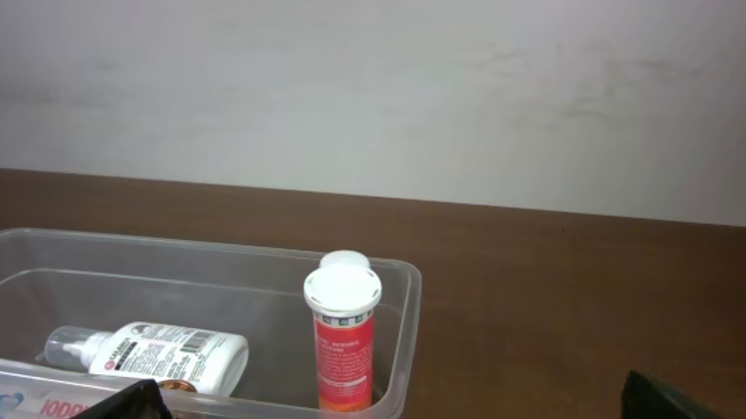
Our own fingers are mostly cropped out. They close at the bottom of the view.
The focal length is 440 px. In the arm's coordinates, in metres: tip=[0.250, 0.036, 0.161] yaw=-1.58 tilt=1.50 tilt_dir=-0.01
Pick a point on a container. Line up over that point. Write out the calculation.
Container: at (34, 280)
Going straight down, the gripper lands: below the picture
Gap right in the picture ~ -0.271 m
Gap up in the picture ~ 0.223 m
Picture right, in the arm's axes = (cos(yaw), sin(yaw)) = (cos(-1.58), sin(-1.58)) = (-0.009, -1.000)
Picture up, in the arm's axes = (-sin(yaw), cos(yaw)) = (1.000, -0.009)
Move = gap right * picture right + gap up * picture up = -0.271 * (-0.009, -1.000) + 0.223 * (1.000, -0.009) = (0.225, 0.269) m
Target = tip + move = (0.250, 0.036) + (0.225, 0.269) = (0.475, 0.305) m
Distance to move = sqrt(0.225**2 + 0.269**2) = 0.351 m
Lined up to begin with (within 0.02 m)? 0.351 >= 0.02, so no
